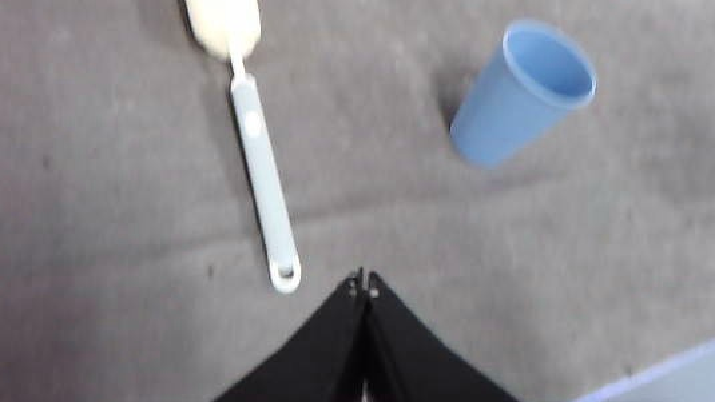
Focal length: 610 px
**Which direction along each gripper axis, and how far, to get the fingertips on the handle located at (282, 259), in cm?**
Left: 5.2 centimetres, down: 12.0 centimetres, forward: 23.2 centimetres

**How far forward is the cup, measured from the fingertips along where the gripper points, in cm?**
32.9 centimetres

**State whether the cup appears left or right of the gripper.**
Right

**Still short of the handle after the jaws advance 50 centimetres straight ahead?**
No

